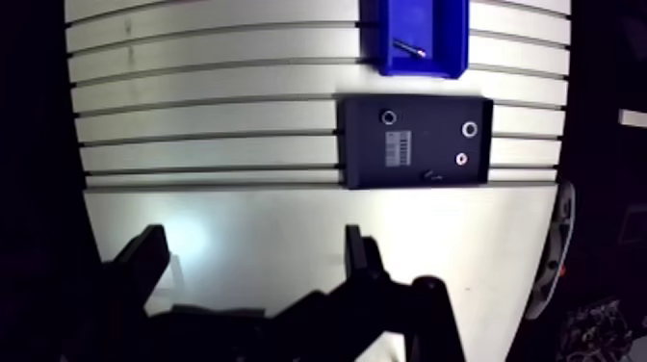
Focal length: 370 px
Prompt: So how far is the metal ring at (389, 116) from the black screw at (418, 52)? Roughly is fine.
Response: The metal ring at (389, 116) and the black screw at (418, 52) sit about 98 mm from each other.

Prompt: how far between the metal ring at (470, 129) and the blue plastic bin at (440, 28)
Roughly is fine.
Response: The distance of the metal ring at (470, 129) from the blue plastic bin at (440, 28) is about 152 mm.

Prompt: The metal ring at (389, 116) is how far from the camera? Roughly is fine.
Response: The metal ring at (389, 116) is at a depth of 491 mm.

